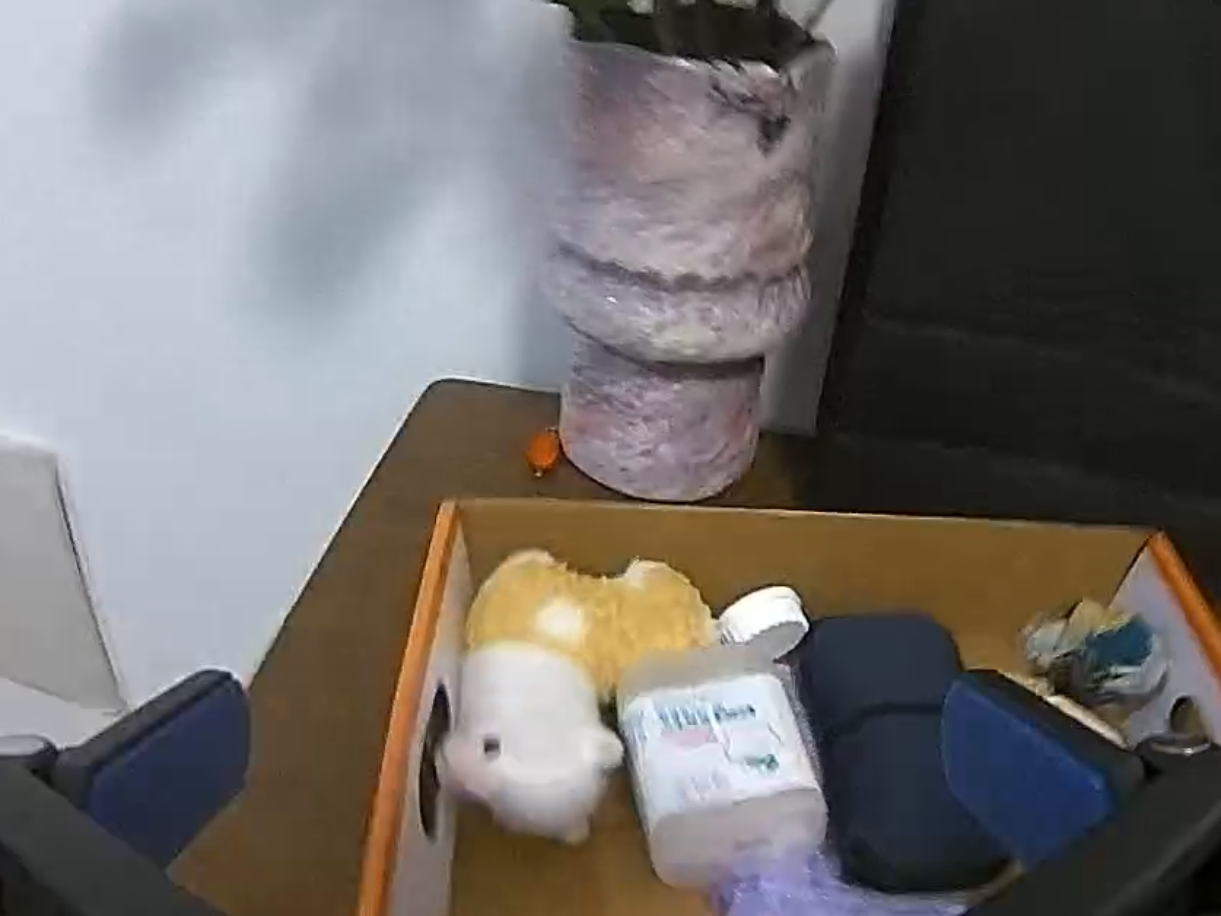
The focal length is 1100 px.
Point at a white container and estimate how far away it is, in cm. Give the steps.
Location: (725, 775)
Edges: (633, 783), (806, 738)
Size in the image = √((806 − 633)² + (783 − 738)²) = 179 px
Real size ≈ 6.5 cm
Distance = focal length × real size ÷ size in the image = 1100 × 6.5 ÷ 179 = 39.9 cm
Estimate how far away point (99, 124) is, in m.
0.655
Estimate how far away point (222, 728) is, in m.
0.128
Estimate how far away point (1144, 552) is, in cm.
46.0
